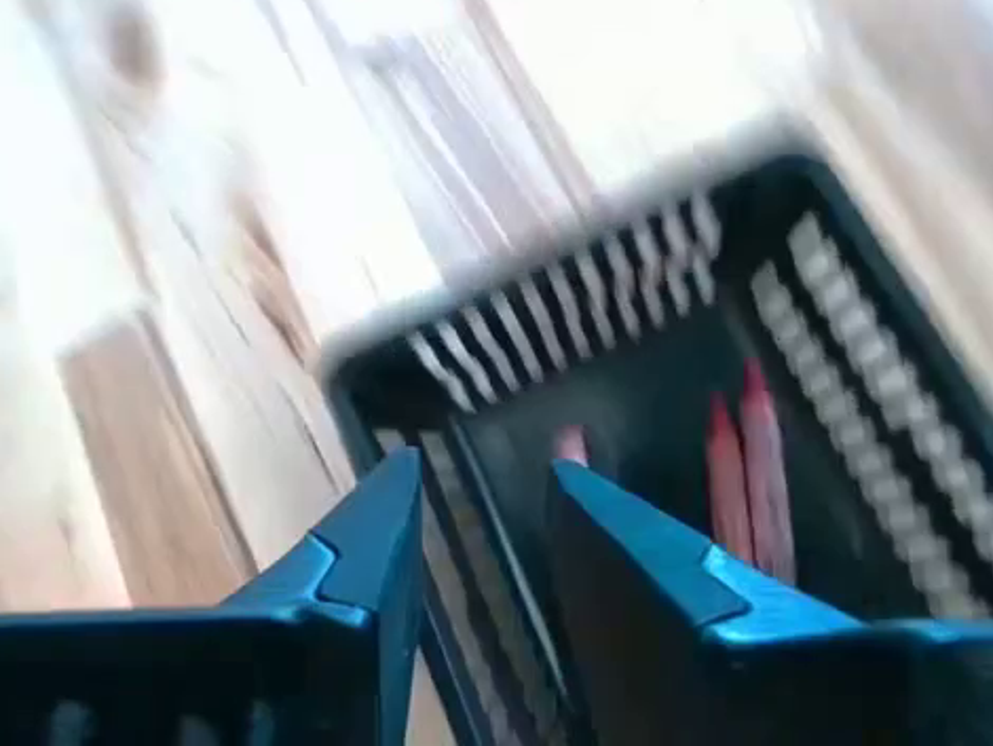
The black basket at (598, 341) is located 8.4 centimeters from the end effector's fingertips.
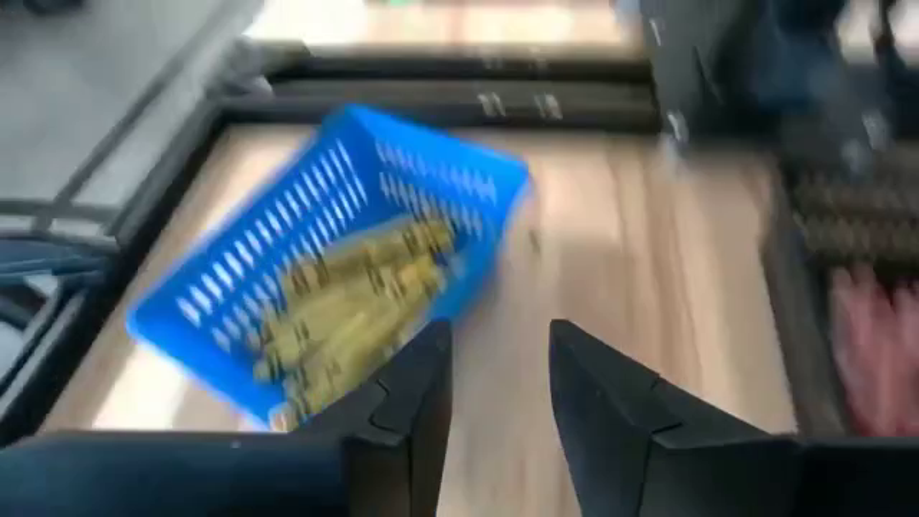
The blue basket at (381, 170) is located 19.0 centimeters from the end effector's fingertips.
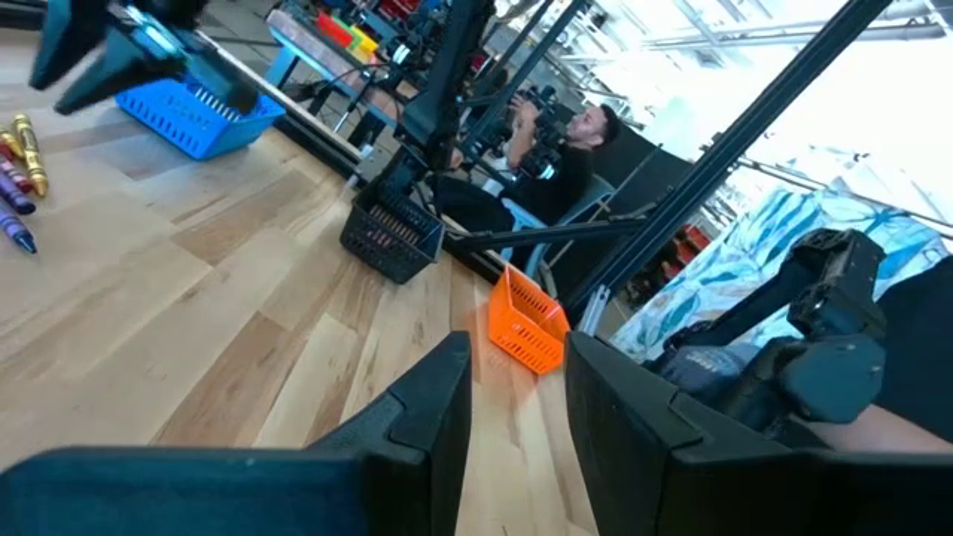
The red crayon at (24, 186) is located 36.4 centimeters from the end effector's fingertips.
